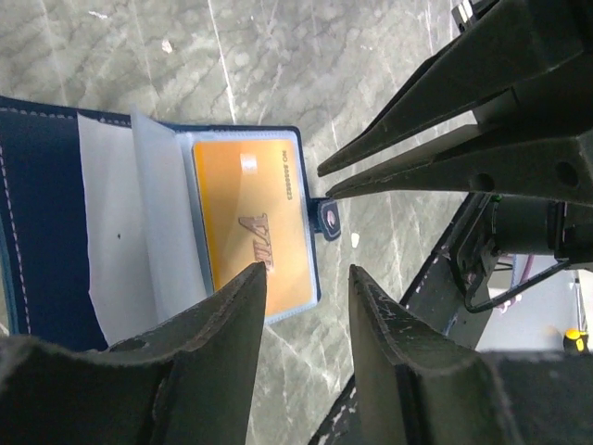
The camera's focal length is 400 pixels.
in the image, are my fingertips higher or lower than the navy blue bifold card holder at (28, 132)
lower
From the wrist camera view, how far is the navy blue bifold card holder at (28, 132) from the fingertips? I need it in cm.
9.6
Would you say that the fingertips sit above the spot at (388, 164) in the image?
no
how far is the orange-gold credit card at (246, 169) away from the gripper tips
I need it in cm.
6.6
